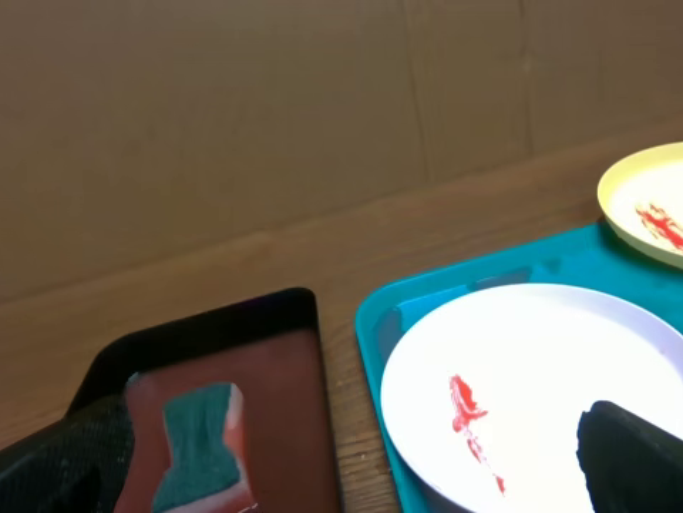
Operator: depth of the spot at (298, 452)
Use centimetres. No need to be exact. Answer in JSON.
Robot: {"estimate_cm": 30}
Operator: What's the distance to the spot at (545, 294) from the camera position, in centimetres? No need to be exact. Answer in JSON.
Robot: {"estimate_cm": 34}
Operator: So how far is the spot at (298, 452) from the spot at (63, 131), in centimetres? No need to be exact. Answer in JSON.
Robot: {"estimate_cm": 48}
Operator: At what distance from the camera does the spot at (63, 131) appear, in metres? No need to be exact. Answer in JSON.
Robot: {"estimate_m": 0.55}
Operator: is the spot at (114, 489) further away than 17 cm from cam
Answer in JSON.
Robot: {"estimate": false}
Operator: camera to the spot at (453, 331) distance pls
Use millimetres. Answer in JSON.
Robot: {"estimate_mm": 343}
